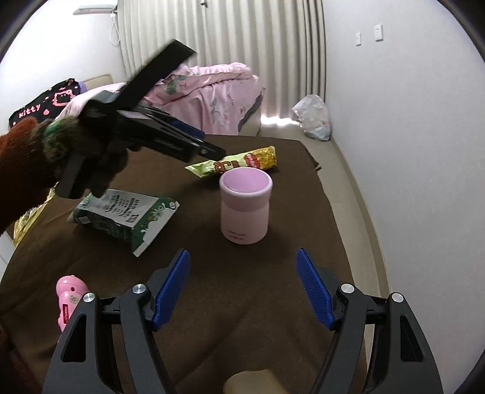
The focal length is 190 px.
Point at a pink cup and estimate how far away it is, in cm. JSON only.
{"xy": [246, 188], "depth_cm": 16.5}
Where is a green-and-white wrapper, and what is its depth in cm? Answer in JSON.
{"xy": [133, 218], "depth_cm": 17.7}
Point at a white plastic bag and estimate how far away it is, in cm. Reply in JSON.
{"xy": [312, 112], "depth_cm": 151.2}
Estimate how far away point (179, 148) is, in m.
0.157
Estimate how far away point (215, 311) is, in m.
0.140
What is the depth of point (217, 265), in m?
0.177
